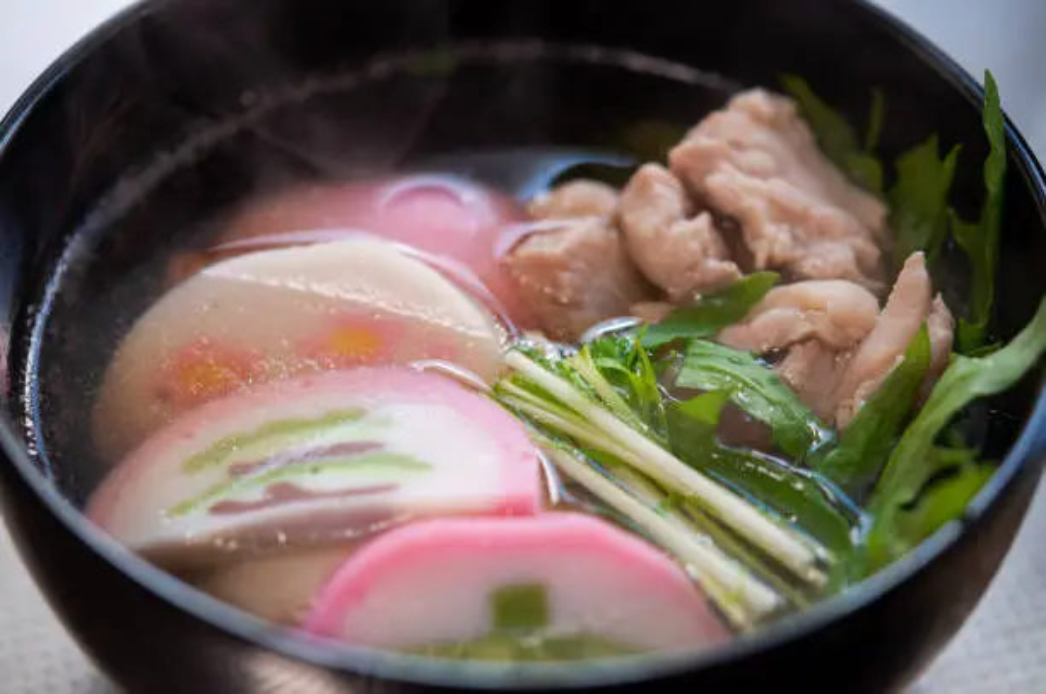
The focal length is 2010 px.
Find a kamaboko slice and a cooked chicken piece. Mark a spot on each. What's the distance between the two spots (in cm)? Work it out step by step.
Kamaboko slice: pixel (317, 467), depth ≈ 22.1 cm
Cooked chicken piece: pixel (783, 190), depth ≈ 25.9 cm
Difference across the image ≈ 6.5 cm
Depth difference = 25.9 - 22.1 = 3.8 cm
Straight-line distance = √(difference across the image² + depth difference²) = √(6.5² + 3.8²) = 7.5 cm
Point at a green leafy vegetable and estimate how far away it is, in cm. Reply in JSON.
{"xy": [987, 226], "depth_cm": 24.7}
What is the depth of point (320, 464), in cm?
22.2
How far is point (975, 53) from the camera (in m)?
0.340
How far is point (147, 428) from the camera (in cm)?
23.7
